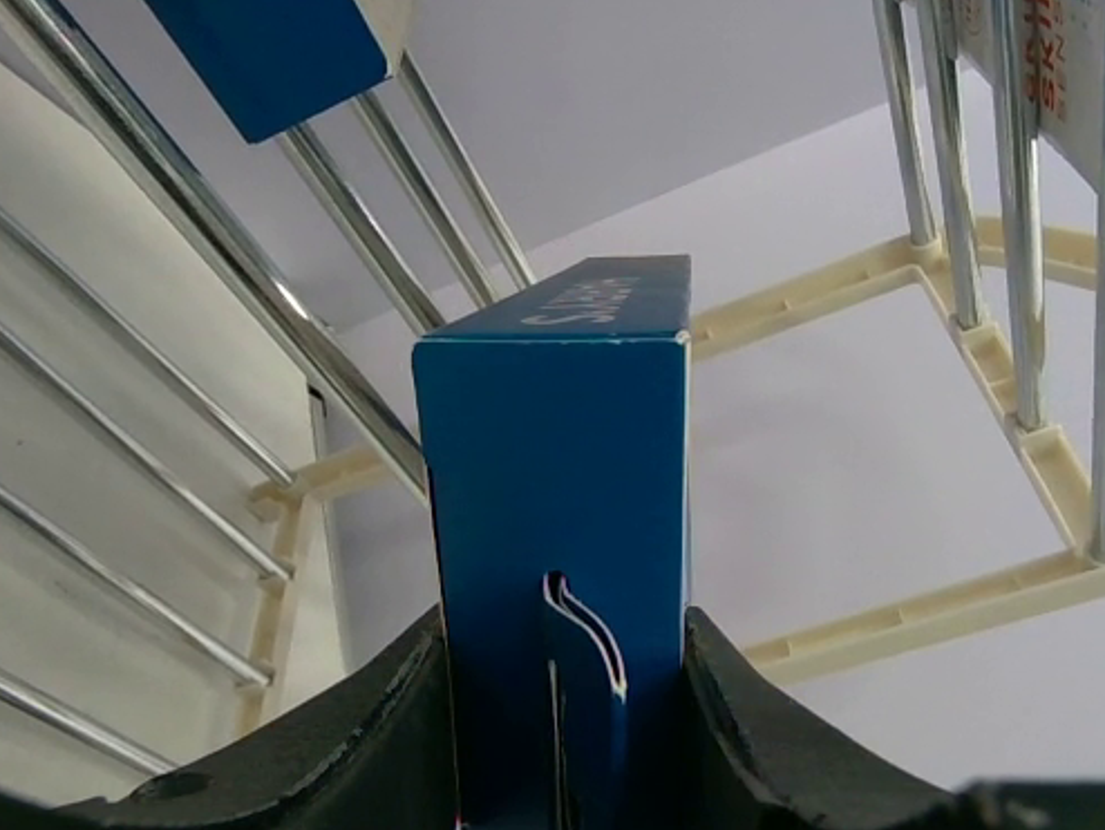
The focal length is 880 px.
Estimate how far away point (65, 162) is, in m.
0.405
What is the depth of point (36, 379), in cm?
34.5
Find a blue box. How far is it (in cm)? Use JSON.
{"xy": [553, 394], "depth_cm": 10.3}
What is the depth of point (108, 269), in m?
0.408
